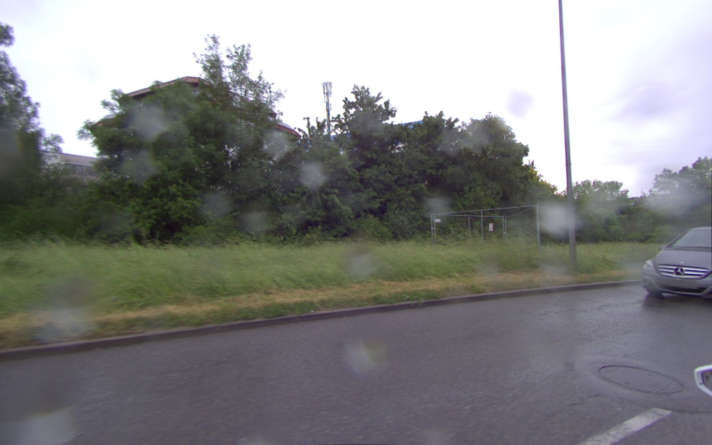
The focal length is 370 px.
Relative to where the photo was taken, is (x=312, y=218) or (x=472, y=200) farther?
(x=472, y=200)

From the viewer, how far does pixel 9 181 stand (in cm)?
2064

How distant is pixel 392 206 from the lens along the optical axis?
76.5ft

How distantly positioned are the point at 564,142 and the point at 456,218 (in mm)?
14813

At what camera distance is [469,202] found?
81.7 ft

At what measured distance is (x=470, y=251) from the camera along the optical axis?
10070mm

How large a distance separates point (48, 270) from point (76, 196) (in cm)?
1389

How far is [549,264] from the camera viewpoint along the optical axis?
32.2 feet

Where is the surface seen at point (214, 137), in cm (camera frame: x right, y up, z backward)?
(-733, 429, -1859)

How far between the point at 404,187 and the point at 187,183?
1365 cm

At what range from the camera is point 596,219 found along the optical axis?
3816 cm

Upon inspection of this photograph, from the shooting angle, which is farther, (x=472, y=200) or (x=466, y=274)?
(x=472, y=200)

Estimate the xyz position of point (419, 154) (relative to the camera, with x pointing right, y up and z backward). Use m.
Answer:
(4.16, 4.59, -24.84)

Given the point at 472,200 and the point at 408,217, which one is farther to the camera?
the point at 472,200

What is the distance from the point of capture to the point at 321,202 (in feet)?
68.0

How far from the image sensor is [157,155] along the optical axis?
17.1m

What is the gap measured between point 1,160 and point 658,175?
7000cm

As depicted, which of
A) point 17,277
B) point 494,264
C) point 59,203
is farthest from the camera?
point 59,203

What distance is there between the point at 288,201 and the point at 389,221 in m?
6.29

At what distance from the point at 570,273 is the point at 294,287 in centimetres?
722

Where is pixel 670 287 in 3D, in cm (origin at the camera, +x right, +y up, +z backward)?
(747, -143, -876)

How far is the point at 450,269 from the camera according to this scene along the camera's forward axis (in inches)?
341

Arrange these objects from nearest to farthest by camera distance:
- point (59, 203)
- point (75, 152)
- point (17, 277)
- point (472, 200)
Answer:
point (17, 277) → point (59, 203) → point (472, 200) → point (75, 152)
